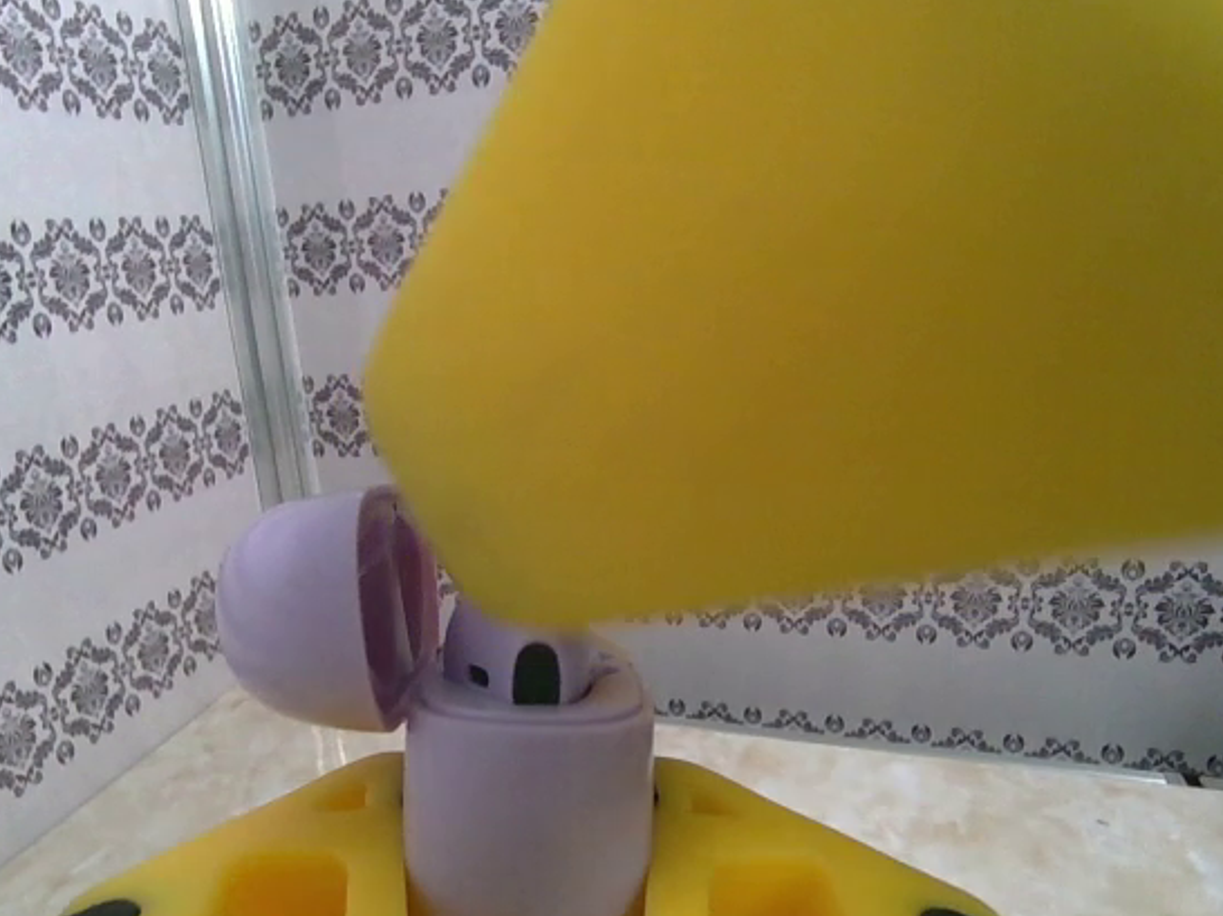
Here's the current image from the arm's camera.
**Question:** Can I get the width of the lid at <328, 601>? [centimetres] Round it.
**Answer:** 2cm

**Question:** Find the distance between the lid at <328, 601> and the camera. [centimetres] Round it.
**Answer:** 8cm

